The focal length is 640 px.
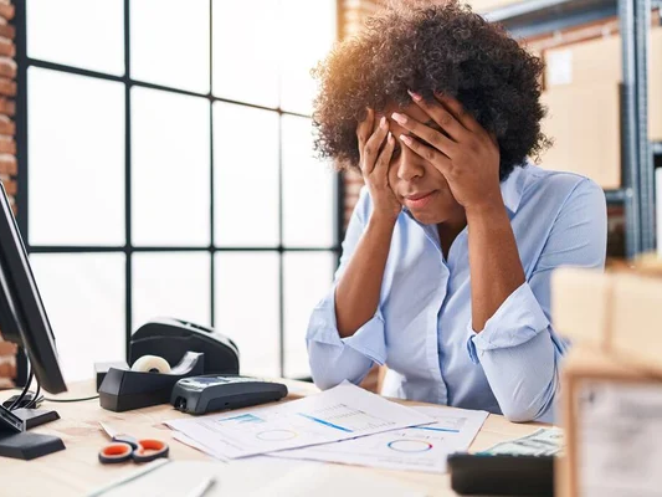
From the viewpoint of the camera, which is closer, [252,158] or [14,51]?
[14,51]

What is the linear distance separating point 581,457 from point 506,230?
30.9 inches

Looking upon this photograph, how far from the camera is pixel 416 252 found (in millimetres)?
1336

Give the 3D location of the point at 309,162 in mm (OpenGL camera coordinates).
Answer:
(-94, 383, -2851)

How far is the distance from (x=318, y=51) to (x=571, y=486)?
2.72 metres

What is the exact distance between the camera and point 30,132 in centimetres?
185

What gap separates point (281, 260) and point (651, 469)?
241cm

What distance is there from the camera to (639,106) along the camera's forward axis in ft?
6.41

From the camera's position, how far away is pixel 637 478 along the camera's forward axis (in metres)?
0.34

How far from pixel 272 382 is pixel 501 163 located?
62 cm

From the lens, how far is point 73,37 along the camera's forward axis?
1.98 m

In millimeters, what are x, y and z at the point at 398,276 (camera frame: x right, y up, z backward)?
(139, -58, -1335)

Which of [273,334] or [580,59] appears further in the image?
[273,334]

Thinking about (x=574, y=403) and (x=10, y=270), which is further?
(x=10, y=270)

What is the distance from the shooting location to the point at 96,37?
204 centimetres

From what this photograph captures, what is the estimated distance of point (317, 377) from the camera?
1263 mm

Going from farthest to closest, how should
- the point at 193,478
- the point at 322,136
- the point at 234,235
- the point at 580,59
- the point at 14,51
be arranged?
the point at 234,235
the point at 580,59
the point at 14,51
the point at 322,136
the point at 193,478

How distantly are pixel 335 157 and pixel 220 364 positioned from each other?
0.53 meters

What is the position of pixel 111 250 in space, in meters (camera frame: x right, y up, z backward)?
(-0.72, -0.01, -2.09)

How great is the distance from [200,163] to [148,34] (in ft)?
1.57

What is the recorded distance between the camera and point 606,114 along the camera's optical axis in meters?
2.01

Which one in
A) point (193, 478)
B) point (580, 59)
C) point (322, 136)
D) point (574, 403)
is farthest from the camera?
point (580, 59)

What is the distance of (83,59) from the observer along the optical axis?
2011 mm
